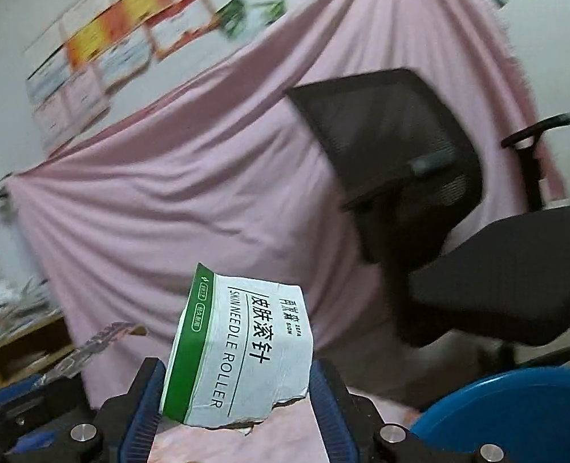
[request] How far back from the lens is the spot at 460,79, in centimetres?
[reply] Depth: 96.1 cm.
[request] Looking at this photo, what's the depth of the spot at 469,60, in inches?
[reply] The spot at 469,60 sits about 37.1 in away.
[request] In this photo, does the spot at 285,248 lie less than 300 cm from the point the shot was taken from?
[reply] yes
